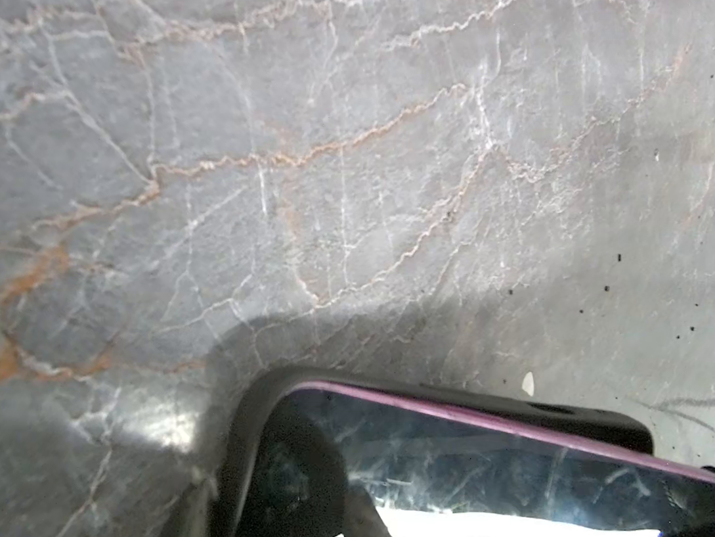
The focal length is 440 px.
**Question:** From the camera, how far is the surface at [524, 368]? Answer in meters.
**Answer:** about 0.199 meters

**Question:** From the camera, how far is the surface at [291, 127]? Answer in meters.
**Answer:** about 0.101 meters

**Question:** From the camera, how far is the surface at [381, 469]? Answer in meters.
**Answer:** about 0.109 meters

**Question:** From the camera, how far is the surface at [132, 71]? Answer in meters.
**Answer:** about 0.074 meters

**Question:** From the camera, how far is the surface at [372, 144]? Answer in meters.
**Answer:** about 0.121 meters

**Question:** From the camera, how far is the surface at [313, 213]? Answer in meters.
**Answer:** about 0.109 meters

**Question:** From this vantage point, how far off is the surface at [522, 47]? Answer in meters.
**Answer:** about 0.169 meters

**Question:** If you measured straight from the surface at [381, 469] to the surface at [291, 127] with a ruler, what would you get? Answer in meters.
**Answer:** about 0.078 meters

